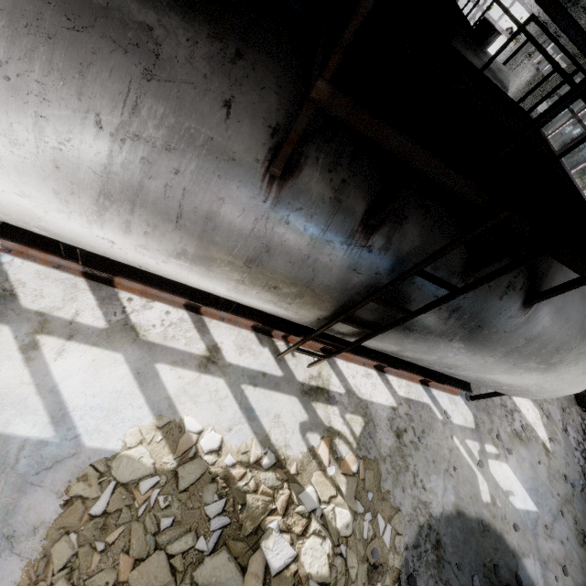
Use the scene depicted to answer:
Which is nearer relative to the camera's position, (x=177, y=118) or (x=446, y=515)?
(x=177, y=118)

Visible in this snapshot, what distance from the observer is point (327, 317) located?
3746 millimetres

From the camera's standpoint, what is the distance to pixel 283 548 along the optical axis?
3371mm

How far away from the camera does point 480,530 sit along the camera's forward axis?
5.55m

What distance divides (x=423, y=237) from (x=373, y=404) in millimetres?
3806

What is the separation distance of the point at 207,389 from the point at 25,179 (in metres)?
3.24

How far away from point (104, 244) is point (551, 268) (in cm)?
523

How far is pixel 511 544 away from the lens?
5754 mm

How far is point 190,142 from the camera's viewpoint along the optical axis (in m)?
2.33

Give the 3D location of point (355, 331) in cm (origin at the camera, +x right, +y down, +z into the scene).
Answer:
(86, 53, 402)

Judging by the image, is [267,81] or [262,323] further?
[262,323]

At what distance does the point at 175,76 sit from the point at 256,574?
15.6ft

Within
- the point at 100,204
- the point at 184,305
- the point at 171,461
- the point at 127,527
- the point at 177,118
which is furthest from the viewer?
the point at 184,305

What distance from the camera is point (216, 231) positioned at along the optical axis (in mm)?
2752

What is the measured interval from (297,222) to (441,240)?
5.23ft

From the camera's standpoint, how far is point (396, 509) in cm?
493

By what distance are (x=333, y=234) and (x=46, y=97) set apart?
242 centimetres

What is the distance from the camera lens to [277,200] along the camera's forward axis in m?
2.64

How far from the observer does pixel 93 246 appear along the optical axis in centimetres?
315

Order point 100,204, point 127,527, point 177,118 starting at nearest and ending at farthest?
point 177,118
point 100,204
point 127,527

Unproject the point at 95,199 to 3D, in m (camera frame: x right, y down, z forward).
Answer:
(-1.69, -0.81, 2.52)

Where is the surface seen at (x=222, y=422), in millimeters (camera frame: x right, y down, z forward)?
(-1028, 1902, 4301)

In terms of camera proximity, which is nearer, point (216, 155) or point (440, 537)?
point (216, 155)
